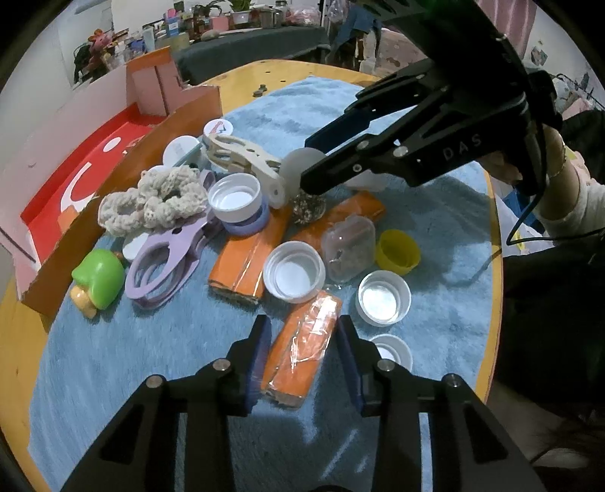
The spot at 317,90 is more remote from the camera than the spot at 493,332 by 15.1 centimeters.
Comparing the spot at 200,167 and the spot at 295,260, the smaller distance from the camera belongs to the spot at 295,260.
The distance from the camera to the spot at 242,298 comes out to 12.3 centimeters.
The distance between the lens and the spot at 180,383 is 6.7 centimeters.
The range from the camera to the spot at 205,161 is 17.4 centimeters.
